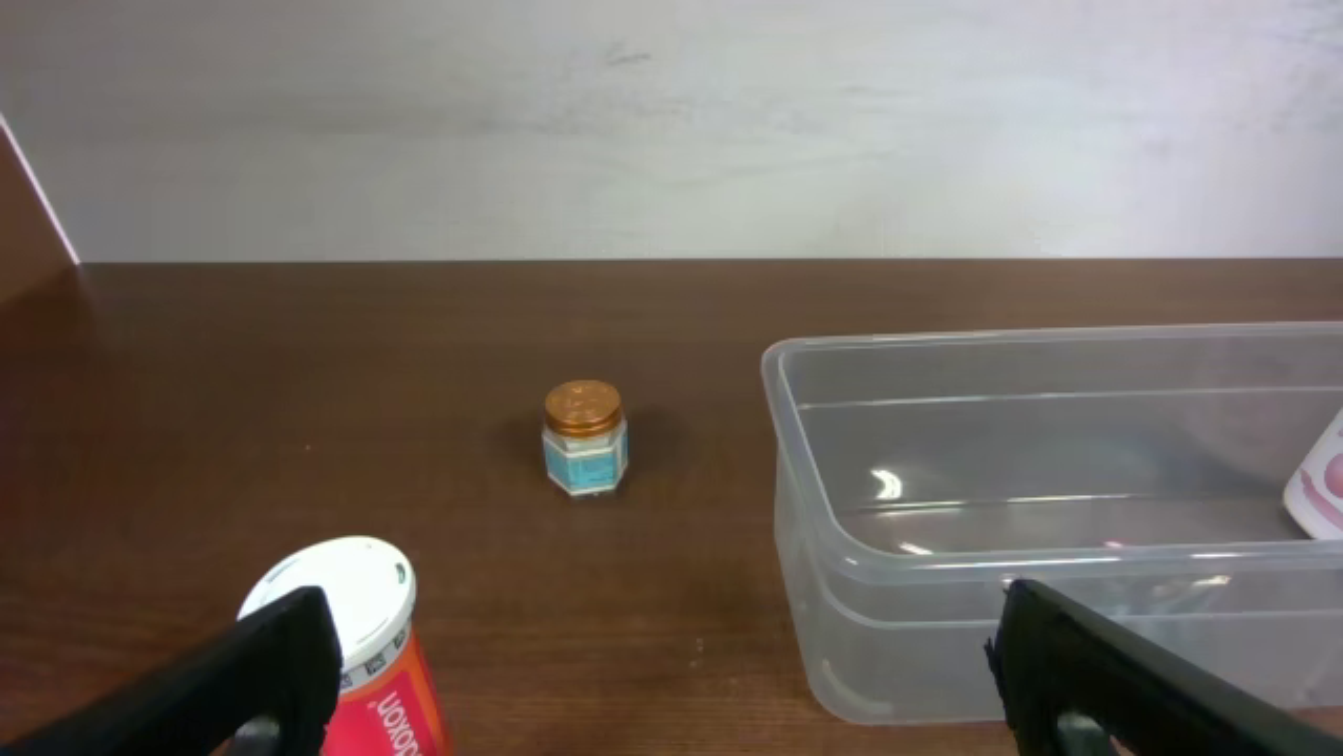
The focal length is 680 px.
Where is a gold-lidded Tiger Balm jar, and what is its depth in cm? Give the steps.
Pixel: (584, 439)
Edge pixels: (585, 381), (585, 494)
Span in the image = 494 − 381 = 113 px
Physical span ≈ 5.9 cm
Distance from the camera = focal length × physical span / span in the image = 680 × 5.9 / 113 = 35.5 cm
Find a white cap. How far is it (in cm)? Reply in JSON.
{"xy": [357, 565], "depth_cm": 16.3}
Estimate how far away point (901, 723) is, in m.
0.254
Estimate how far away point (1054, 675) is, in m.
0.082
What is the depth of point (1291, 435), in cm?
32.9
